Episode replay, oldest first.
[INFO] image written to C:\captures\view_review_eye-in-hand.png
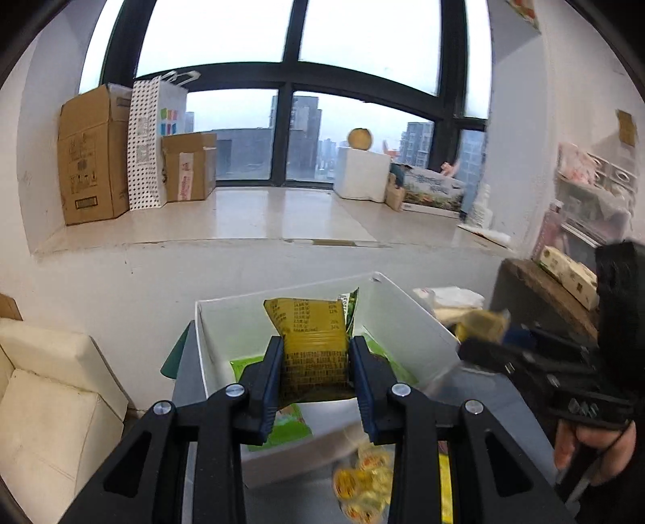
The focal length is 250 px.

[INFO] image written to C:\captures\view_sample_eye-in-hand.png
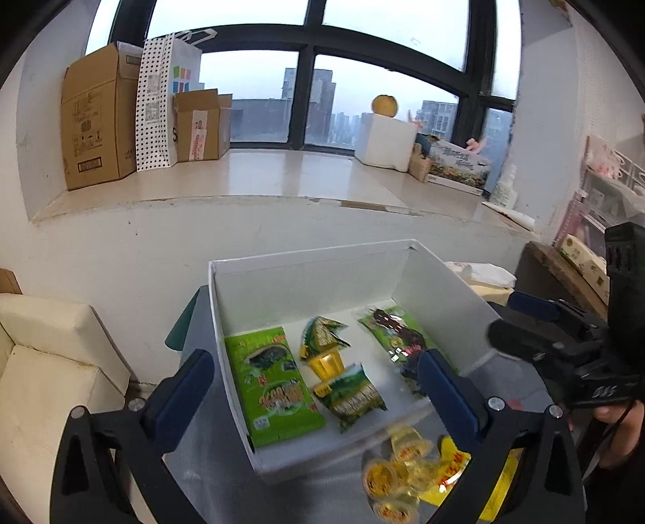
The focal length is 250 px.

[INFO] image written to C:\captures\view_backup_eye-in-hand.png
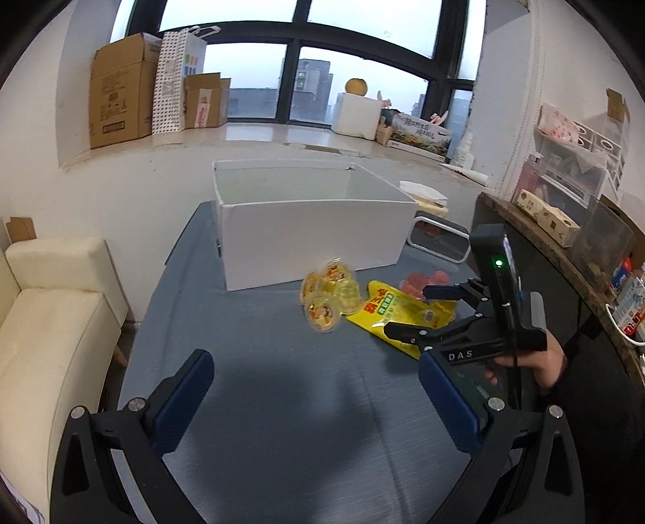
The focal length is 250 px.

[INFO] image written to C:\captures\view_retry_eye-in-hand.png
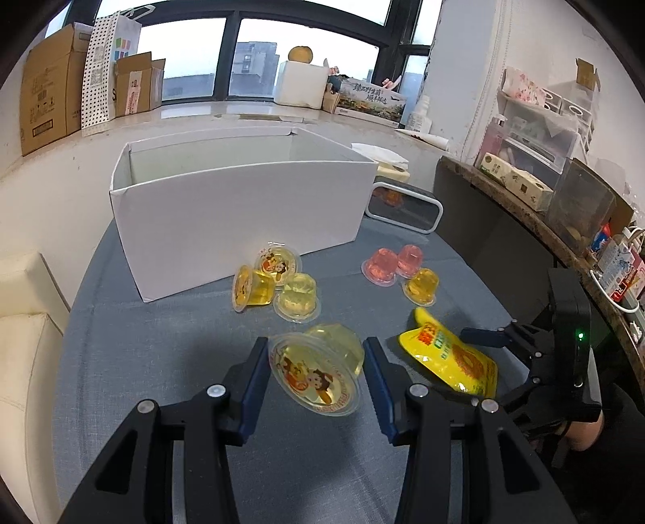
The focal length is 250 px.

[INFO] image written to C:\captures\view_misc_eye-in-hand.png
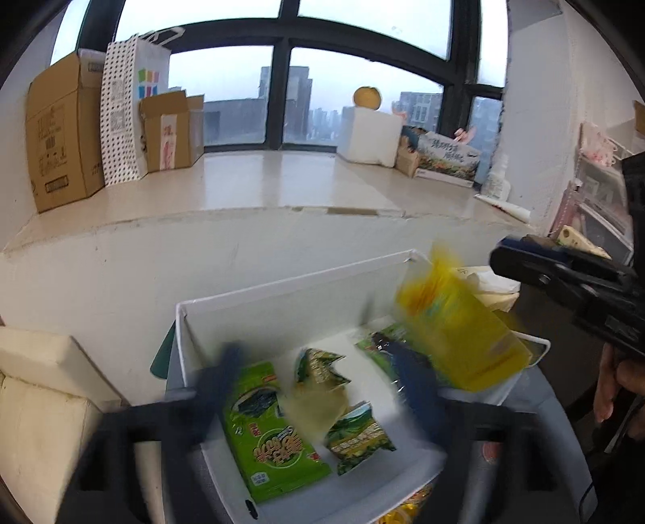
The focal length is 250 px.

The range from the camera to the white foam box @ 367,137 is 25 inches.
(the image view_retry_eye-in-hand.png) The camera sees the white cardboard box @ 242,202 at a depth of 8 inches.
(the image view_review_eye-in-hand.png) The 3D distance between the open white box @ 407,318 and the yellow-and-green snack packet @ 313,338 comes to 11 inches.
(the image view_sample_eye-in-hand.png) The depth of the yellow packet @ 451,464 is 7 inches.
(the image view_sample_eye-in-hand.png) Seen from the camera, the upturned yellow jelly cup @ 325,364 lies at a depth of 11 inches.
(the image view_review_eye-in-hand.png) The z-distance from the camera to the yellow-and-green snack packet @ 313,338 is 4 inches.
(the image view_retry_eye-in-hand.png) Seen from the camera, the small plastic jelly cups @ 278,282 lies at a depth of 10 inches.
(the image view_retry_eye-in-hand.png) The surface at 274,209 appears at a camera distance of 9 inches.
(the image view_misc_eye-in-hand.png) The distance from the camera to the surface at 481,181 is 29 inches.
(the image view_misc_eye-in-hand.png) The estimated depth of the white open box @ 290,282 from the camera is 9 inches.
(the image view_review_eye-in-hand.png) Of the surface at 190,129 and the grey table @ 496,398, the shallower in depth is the grey table @ 496,398.
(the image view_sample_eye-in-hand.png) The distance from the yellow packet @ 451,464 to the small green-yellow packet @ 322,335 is 9 inches.
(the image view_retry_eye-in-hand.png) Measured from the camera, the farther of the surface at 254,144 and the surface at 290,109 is the surface at 290,109.
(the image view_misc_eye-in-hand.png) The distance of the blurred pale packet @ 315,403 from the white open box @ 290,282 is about 5 inches.
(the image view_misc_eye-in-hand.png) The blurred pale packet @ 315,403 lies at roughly 9 inches from the camera.
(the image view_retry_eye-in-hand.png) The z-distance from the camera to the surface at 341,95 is 27 inches.
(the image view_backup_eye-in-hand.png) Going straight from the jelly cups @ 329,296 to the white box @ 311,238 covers 3 inches.
